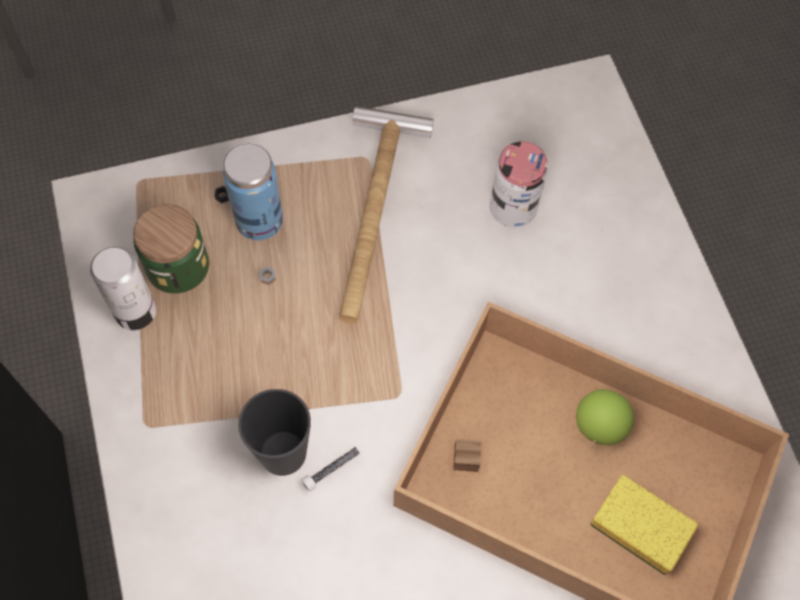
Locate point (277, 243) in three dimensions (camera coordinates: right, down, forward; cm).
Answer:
(-16.2, -7.5, 139.6)

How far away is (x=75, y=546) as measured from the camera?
2099mm

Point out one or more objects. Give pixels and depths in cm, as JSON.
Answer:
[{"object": "sponge", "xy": [644, 525], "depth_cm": 121.1}]

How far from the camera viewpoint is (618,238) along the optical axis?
1409 millimetres

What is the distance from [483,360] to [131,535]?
1.551 feet

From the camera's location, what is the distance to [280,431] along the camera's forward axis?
1.28m

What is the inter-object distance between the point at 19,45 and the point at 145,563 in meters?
1.72

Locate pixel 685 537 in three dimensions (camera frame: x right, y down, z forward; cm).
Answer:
(32.6, 27.2, 120.6)

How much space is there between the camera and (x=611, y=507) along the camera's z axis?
4.001 feet

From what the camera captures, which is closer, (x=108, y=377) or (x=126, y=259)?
(x=126, y=259)

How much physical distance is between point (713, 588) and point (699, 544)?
51mm

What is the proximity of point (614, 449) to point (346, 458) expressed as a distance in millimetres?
325

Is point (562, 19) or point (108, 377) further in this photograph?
point (562, 19)

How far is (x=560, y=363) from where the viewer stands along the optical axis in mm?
1325

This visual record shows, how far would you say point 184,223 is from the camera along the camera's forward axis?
129.5 centimetres

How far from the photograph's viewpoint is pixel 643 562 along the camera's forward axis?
4.008ft

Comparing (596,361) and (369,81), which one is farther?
(369,81)

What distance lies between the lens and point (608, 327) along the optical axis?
4.438 ft
